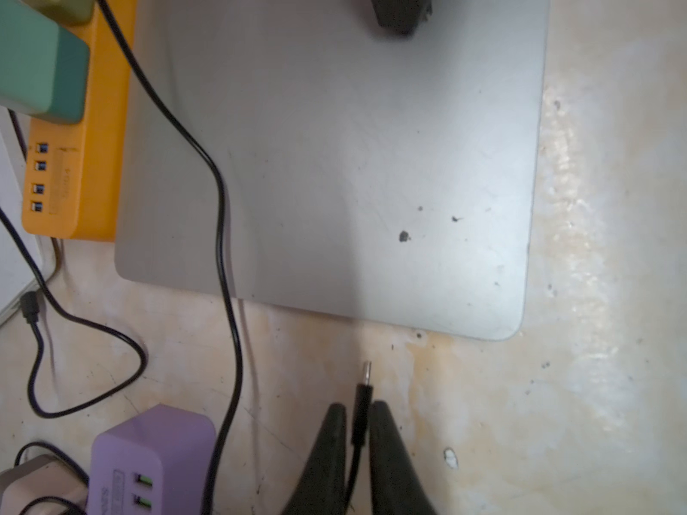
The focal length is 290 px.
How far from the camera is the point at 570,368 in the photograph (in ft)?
0.348

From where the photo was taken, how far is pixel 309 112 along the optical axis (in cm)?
12.8

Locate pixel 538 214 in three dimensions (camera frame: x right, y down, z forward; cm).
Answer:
(7.6, -1.6, 11.0)

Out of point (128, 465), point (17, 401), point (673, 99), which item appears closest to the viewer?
point (673, 99)

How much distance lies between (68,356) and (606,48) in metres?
0.328

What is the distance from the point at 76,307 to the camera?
0.200 m

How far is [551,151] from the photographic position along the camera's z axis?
0.108 metres

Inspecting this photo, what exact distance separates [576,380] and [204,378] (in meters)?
0.175

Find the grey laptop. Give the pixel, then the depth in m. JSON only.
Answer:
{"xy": [340, 156], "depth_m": 0.123}

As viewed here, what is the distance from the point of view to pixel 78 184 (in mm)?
155

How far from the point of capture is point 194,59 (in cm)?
14.9

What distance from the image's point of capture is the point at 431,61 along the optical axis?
0.111 metres

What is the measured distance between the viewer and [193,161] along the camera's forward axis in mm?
150

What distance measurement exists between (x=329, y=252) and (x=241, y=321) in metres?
0.066

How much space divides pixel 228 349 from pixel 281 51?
0.463 feet

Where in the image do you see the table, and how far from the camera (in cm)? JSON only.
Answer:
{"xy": [608, 402], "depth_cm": 10.2}

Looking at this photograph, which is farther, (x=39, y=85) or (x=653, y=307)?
(x=39, y=85)

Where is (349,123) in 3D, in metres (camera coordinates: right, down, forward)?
(0.003, -0.053, 0.122)

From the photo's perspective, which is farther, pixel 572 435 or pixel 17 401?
pixel 17 401
